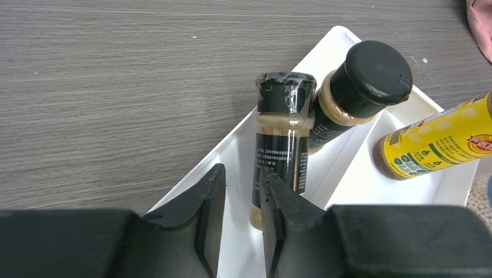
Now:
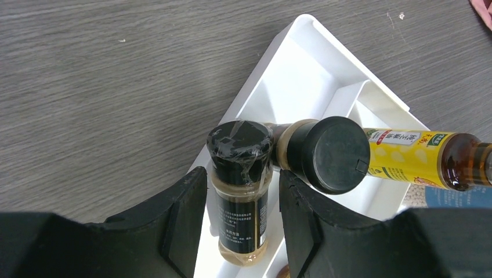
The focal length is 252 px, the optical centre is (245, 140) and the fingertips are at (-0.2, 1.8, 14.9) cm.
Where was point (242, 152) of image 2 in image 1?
[289, 74]
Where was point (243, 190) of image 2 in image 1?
[286, 119]
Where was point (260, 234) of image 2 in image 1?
[299, 185]
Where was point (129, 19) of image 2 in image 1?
[202, 26]
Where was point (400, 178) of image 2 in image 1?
[452, 150]
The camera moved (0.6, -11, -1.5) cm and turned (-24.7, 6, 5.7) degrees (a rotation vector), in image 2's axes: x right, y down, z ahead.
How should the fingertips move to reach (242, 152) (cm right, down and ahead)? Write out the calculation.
Match in image 1: (289, 74)
Lens distortion: small
Without the rotation = (289, 74) rotated by (24.7, -6, -5.7) degrees = (255, -69)
Parallax in y = -69 - 152 = -221 px
Pixels from centre = -69 - 140 = -209 px
Depth = (focal length * move down - pixels from centre * move ahead) / parallax = (252 * (-11) - (-209) * (-1.5)) / (-221) = (-2772 - 313.5) / (-221) = -3085.5 / (-221) = 14.0 cm
Right of the camera = (x - centre x) * depth / focal length = (242 - 245) * 14.0 / 252 = -0.2 cm
Down from the camera = (y - centre y) * depth / focal length = (152 - 140) * 14.0 / 252 = 0.7 cm
From the fingertips = (right, down, depth) - fingertips = (-0.2, 0.7, 14.0) - (-0.2, 1.8, 14.9) = (0.0, -1.1, -0.9) cm
Between the fingers? maybe
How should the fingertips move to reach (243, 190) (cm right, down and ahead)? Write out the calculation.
Match in image 1: (286, 119)
Lens distortion: small
Without the rotation = (286, 119) rotated by (24.7, -6, -5.7) degrees = (254, -5)
Parallax in y = -5 - 190 = -195 px
Pixels from centre = -5 - 140 = -145 px
Depth = (focal length * move down - pixels from centre * move ahead) / parallax = (252 * (-11) - (-145) * (-1.5)) / (-195) = (-2772 - 217.5) / (-195) = -2989.5 / (-195) = 15.3 cm
Right of the camera = (x - centre x) * depth / focal length = (243 - 245) * 15.3 / 252 = -0.1 cm
Down from the camera = (y - centre y) * depth / focal length = (190 - 140) * 15.3 / 252 = 3.0 cm
From the fingertips = (right, down, depth) - fingertips = (-0.1, 3.0, 15.3) - (-0.2, 1.8, 14.9) = (0.1, 1.2, 0.4) cm
Between the fingers? maybe
